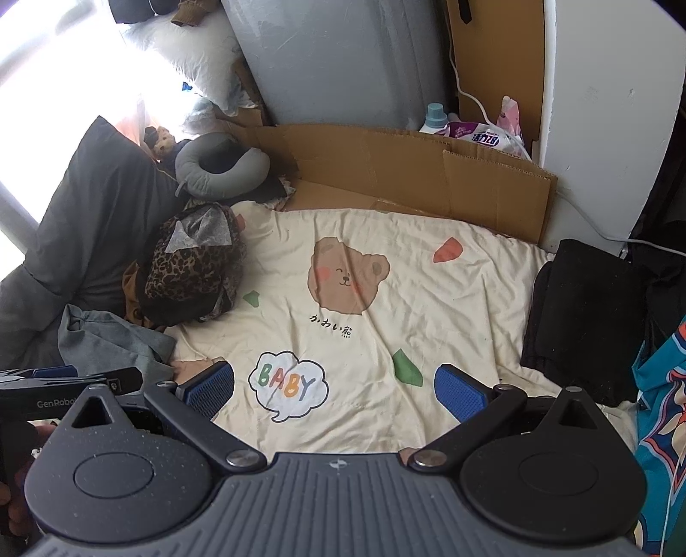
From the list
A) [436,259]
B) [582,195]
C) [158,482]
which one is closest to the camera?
[158,482]

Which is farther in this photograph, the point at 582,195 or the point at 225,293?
the point at 225,293

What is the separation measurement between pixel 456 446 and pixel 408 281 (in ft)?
1.786

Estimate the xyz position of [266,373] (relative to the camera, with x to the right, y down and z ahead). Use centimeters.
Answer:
(-13.3, 15.4, 57.4)

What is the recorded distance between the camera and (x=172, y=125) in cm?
69.5

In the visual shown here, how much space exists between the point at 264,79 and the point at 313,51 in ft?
0.502

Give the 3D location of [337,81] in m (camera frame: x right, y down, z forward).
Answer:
(-0.001, -0.429, 0.557)

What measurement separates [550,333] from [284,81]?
0.724m

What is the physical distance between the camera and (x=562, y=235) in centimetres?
50.1

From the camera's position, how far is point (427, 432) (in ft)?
1.451

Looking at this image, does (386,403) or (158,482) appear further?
(386,403)

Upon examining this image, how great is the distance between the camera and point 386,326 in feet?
1.825

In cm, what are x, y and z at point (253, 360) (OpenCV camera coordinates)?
(-16.2, 13.5, 59.7)

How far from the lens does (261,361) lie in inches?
23.31

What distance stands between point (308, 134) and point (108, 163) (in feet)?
1.608

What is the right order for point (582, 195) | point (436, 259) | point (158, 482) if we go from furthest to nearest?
point (436, 259)
point (582, 195)
point (158, 482)

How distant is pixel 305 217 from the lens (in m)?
0.769

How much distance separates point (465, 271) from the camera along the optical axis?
56.0cm

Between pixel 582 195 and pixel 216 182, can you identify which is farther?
pixel 216 182

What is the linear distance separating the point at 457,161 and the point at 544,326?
0.325 metres

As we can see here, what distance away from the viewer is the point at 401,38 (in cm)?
45.0

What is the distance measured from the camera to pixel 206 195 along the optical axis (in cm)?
71.1

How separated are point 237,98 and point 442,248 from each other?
57.0 cm
